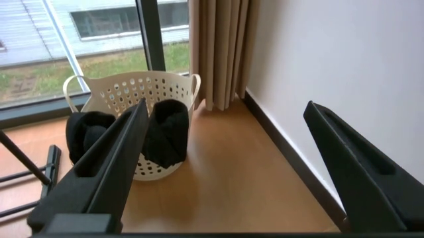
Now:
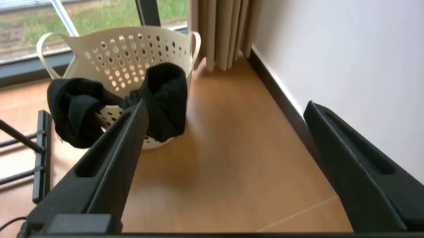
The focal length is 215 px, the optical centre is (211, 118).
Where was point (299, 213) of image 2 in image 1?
out of view
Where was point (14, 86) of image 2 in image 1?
[28, 125]
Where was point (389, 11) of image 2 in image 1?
[351, 56]
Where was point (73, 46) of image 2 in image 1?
[91, 87]
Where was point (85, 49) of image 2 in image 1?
[100, 89]
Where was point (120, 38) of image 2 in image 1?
[131, 80]
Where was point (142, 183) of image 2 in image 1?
[142, 214]
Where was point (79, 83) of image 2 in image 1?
[95, 115]
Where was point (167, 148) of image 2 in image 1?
[168, 181]
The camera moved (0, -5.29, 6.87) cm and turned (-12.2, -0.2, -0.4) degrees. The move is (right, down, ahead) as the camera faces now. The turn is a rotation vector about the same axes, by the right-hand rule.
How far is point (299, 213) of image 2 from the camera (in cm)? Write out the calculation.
Match in image 1: out of view, so can't triangulate
Estimated depth: about 71.2 cm
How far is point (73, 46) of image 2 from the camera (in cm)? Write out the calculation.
Match in image 1: (91, 87)
Lens distortion: small
Corrected for the turn = (91, 87) rotated by (12.2, 0.2, 0.4) degrees = (86, 37)
Parallax in x = 86 - 73 = 13 px
Pixels from centre = 86 - 211 = -125 px
Depth = (focal length * move right - pixels from centre * move ahead) / parallax = (215 * 0 - (-125) * 6.87) / 13 = (0 - (-858.75)) / 13 = 858.75 / 13 = 66.1 cm
